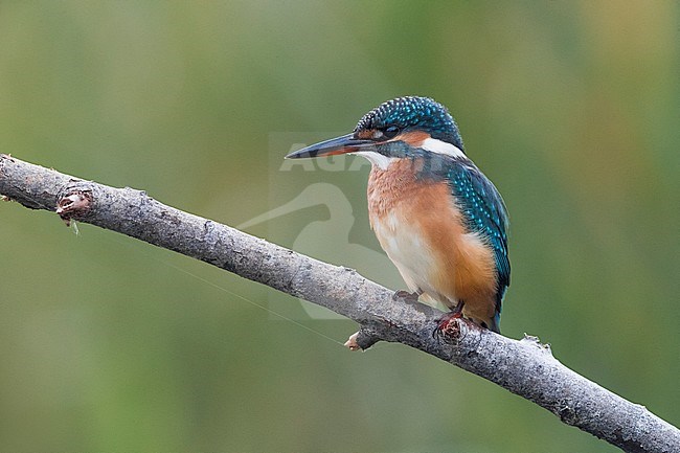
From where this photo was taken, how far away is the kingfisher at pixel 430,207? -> 55 cm
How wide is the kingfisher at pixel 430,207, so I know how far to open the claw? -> 5 cm
